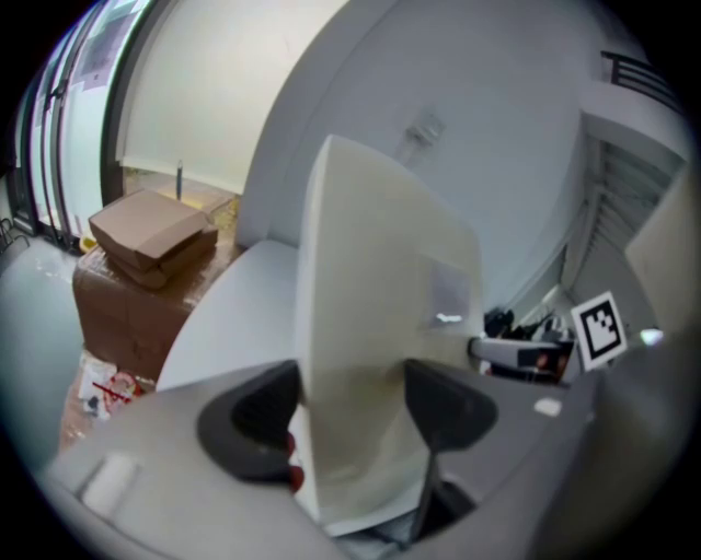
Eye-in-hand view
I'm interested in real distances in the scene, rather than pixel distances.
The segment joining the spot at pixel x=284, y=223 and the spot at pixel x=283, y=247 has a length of 7.2 cm.
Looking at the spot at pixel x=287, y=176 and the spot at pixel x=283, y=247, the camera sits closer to the spot at pixel x=287, y=176.
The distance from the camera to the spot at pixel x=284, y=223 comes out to 45.2 cm.
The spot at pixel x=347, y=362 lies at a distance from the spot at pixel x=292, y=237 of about 48.4 cm.
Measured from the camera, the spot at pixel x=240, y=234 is 41.9 cm away.
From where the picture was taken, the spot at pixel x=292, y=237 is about 48.8 cm away.
